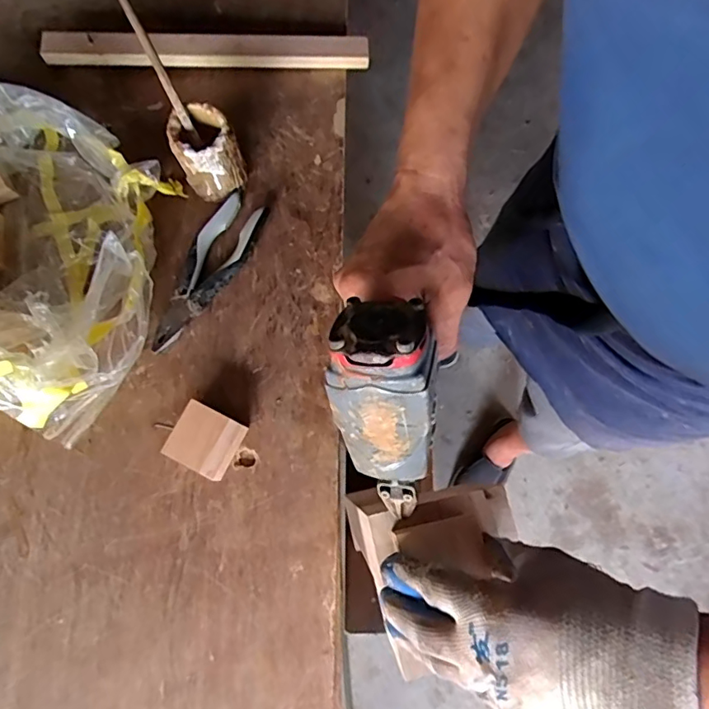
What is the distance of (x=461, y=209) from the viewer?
336 mm

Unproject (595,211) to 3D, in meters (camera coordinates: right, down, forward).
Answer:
(0.155, -0.092, 0.340)

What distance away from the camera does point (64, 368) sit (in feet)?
1.528

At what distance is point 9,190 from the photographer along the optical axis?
57.0cm

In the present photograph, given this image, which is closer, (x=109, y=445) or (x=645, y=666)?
(x=645, y=666)

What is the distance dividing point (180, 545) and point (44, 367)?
21.2 centimetres

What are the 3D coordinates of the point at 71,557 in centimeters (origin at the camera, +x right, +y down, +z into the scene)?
(-27.7, 19.8, 51.4)

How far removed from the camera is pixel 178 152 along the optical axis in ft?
1.729

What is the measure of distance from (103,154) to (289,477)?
1.324 feet

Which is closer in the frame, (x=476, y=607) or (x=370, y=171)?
(x=476, y=607)

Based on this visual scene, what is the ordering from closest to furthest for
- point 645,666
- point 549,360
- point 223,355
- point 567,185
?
1. point 645,666
2. point 567,185
3. point 223,355
4. point 549,360

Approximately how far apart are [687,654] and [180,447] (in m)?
0.419

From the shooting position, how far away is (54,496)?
0.526 m

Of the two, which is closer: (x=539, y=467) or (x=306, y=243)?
(x=306, y=243)

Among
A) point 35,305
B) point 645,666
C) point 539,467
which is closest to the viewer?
point 645,666

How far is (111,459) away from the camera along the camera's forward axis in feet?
1.762

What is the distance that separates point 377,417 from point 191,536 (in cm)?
32.7

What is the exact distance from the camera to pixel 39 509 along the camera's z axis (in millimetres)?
523

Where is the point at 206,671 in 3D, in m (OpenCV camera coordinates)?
(-0.138, 0.295, 0.492)

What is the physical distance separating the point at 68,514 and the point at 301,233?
0.380 metres

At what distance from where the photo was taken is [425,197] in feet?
1.098

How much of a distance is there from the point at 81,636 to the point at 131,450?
0.175 m

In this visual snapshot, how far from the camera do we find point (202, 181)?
1.868 feet
